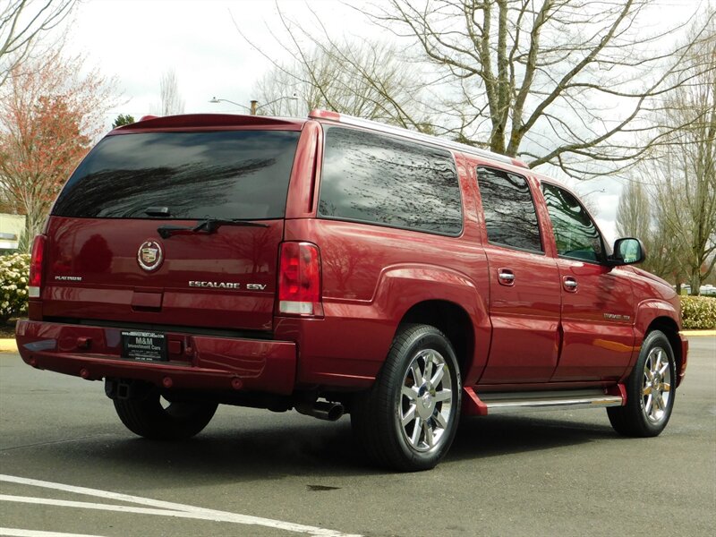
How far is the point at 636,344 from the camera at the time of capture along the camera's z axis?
27.2 feet

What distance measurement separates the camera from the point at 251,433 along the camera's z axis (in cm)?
767

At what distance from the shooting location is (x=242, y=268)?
5.56 meters

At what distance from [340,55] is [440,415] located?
13187mm

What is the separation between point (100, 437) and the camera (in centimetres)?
712

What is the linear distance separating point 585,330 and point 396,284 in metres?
2.28

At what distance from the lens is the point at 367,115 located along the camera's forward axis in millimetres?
24000

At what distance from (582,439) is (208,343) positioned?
385 centimetres

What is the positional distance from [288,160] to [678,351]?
186 inches

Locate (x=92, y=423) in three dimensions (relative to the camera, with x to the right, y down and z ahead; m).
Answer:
(-1.94, 1.14, 7.80)

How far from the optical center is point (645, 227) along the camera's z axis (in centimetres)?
7031

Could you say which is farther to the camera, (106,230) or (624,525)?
(106,230)

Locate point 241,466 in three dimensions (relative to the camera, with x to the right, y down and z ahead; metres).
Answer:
(-0.68, 1.15, 6.17)

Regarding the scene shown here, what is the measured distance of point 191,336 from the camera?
18.4ft

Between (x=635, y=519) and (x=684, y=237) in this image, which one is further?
(x=684, y=237)

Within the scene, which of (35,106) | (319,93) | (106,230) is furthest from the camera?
(35,106)

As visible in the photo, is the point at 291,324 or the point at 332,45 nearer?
the point at 291,324

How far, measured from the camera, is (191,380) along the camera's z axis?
18.4 ft

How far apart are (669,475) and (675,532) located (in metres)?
1.68

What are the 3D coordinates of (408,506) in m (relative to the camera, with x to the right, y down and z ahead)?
(0.25, 1.17, 5.23)

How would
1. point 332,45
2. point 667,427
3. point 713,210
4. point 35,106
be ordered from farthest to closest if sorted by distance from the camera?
point 713,210 → point 35,106 → point 332,45 → point 667,427

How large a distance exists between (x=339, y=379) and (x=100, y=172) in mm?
1934

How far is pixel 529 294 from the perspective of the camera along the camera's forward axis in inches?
279
